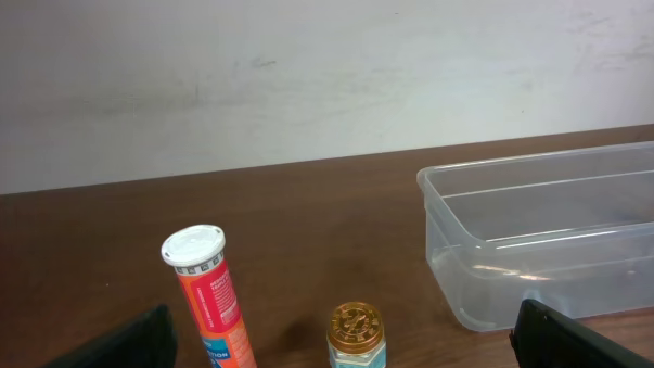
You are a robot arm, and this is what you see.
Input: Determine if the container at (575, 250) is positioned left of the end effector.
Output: no
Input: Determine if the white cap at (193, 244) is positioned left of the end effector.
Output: yes
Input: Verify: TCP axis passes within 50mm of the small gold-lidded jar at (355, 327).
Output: no
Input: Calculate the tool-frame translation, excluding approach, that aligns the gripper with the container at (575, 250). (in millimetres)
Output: right 169mm / down 77mm
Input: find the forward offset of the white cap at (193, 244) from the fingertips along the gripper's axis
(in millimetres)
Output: 94mm
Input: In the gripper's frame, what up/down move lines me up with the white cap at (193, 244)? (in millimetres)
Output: down 39mm
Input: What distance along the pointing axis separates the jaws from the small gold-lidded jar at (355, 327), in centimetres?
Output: 10.7cm
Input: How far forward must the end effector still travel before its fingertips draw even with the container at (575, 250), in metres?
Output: 0.145m
